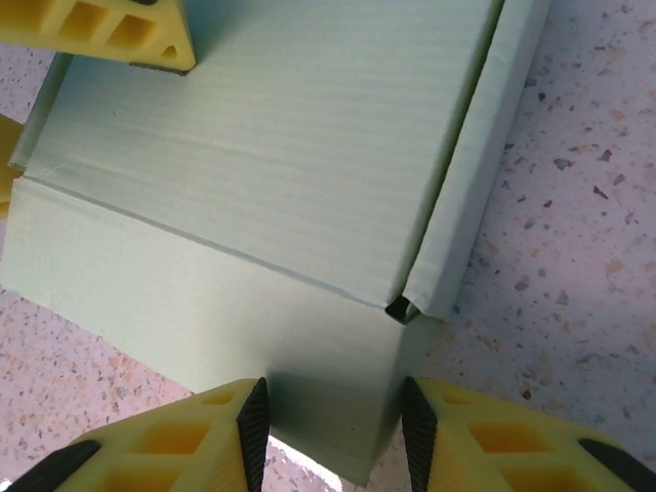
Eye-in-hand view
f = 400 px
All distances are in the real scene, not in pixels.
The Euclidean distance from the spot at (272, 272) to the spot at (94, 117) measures 88 mm.
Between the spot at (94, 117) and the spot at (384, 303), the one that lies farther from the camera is the spot at (94, 117).
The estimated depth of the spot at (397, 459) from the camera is 107 mm.
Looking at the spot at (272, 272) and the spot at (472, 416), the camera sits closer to the spot at (472, 416).
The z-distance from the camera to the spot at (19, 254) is 134 mm.
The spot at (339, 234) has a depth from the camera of 88 mm.
